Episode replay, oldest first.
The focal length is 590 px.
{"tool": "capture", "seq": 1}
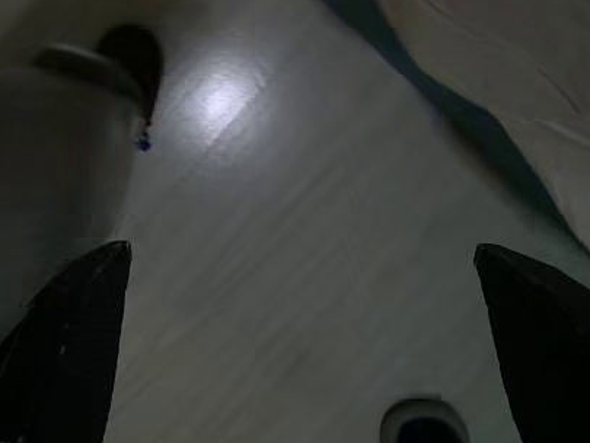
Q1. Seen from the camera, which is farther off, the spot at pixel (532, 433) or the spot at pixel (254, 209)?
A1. spot at pixel (254, 209)

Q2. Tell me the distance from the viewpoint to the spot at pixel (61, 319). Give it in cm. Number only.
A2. 8.2

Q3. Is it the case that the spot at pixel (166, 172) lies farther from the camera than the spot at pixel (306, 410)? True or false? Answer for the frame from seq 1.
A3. false

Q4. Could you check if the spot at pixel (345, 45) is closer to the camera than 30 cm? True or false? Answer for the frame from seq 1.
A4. false

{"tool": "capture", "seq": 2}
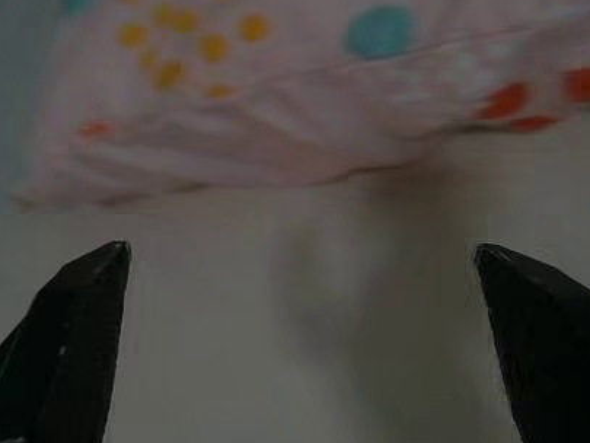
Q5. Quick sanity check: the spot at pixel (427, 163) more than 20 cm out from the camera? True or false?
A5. true

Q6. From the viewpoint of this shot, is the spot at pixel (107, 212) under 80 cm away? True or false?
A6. true

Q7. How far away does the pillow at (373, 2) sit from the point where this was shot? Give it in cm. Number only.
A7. 25.8

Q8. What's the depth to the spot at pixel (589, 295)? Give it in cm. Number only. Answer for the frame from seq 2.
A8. 9.2

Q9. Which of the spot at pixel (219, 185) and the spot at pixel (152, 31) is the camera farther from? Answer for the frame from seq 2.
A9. spot at pixel (219, 185)

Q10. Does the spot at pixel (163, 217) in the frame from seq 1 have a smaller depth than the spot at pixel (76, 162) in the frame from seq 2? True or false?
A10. false

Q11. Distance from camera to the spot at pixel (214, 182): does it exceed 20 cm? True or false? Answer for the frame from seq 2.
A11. true

